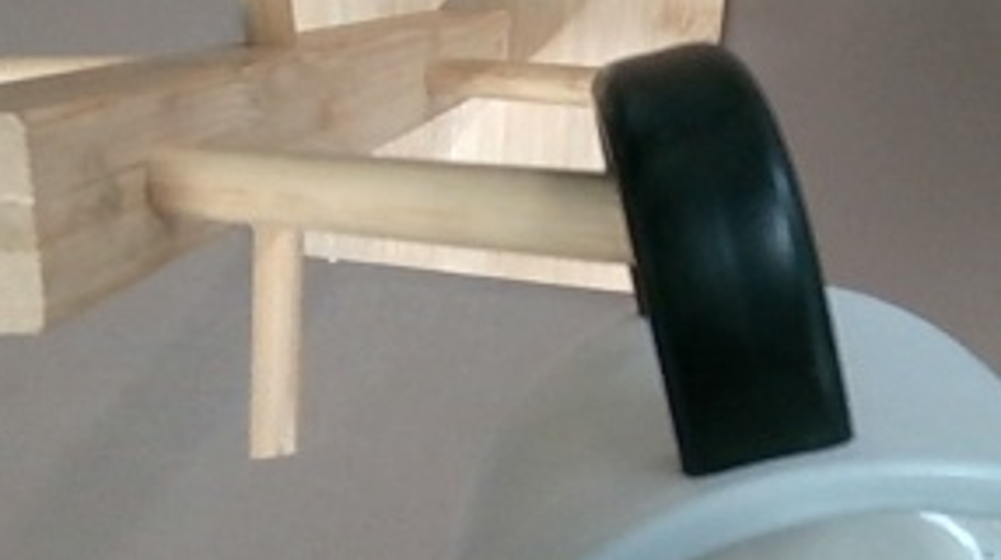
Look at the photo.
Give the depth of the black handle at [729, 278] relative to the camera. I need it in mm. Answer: around 117 mm
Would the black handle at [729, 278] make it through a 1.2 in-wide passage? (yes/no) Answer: yes
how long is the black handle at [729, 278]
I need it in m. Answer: around 0.04 m
